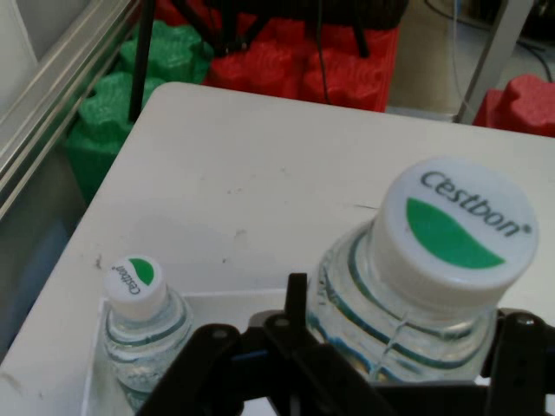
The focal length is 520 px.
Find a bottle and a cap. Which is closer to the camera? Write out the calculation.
Bottle: pixel (434, 270), depth: about 11.1 cm
Cap: pixel (135, 286), depth: about 28.5 cm
Depths: 11.1 < 28.5
Closer to the camera: bottle
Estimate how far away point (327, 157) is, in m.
0.629
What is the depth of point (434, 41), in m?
1.756
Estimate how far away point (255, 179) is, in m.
0.602
